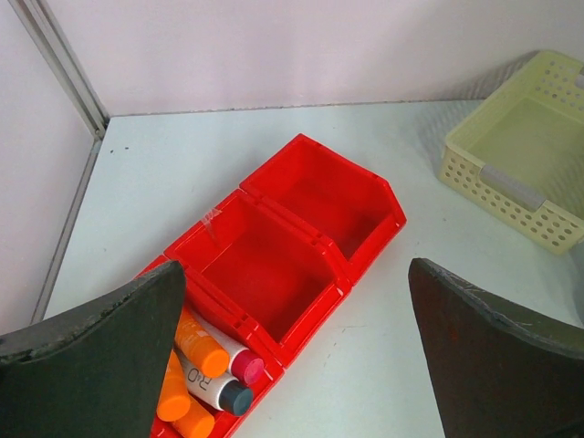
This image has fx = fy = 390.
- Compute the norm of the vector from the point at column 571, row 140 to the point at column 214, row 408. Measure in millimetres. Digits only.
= 651
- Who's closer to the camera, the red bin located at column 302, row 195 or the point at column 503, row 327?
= point at column 503, row 327
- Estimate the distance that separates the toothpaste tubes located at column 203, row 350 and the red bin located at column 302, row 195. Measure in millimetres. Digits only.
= 279
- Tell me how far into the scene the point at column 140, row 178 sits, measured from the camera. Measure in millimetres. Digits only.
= 611
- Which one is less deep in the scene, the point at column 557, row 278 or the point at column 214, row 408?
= point at column 214, row 408
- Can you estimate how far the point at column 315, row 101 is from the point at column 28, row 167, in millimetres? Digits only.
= 452
